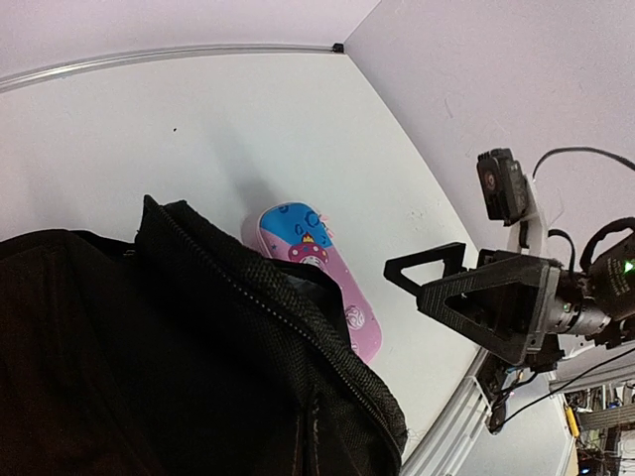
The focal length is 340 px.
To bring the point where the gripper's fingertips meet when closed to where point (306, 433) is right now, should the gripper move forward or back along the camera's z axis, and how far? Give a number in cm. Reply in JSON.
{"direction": "back", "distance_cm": 2.5}

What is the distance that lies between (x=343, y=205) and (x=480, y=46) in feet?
1.487

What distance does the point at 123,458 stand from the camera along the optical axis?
19.9cm

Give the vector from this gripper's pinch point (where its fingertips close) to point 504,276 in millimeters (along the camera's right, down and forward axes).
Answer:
(124, -24, 96)

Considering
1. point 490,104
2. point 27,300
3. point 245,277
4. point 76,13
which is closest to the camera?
point 245,277

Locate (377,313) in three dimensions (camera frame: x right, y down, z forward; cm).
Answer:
(9.9, 11.9, 47.2)

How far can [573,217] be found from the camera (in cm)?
54.7

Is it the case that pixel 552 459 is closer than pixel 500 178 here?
No

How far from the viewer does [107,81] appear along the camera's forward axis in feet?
1.254

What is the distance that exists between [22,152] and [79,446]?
0.320 m

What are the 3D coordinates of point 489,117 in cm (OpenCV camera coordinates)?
(37.5, -23.8, 60.8)

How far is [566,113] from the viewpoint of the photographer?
49.2 centimetres

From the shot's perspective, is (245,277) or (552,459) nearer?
(245,277)

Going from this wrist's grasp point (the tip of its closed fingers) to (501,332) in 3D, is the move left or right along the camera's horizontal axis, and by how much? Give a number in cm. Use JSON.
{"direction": "right", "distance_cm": 13.3}

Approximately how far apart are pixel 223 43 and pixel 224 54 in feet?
0.135

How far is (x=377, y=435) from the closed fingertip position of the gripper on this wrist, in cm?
2.7

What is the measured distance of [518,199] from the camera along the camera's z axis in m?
0.213

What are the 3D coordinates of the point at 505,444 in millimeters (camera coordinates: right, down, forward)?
(391, 424, 502)

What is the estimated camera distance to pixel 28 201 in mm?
277

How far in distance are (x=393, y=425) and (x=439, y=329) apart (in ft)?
1.594

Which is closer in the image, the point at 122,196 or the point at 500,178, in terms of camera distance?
the point at 500,178

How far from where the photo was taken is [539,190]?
0.585 m

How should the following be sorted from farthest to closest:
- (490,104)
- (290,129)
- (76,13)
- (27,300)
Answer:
1. (490,104)
2. (290,129)
3. (76,13)
4. (27,300)

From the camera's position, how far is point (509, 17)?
49.1 cm

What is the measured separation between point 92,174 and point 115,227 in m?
0.074

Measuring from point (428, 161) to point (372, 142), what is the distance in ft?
0.620

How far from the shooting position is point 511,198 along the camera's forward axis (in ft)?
0.708
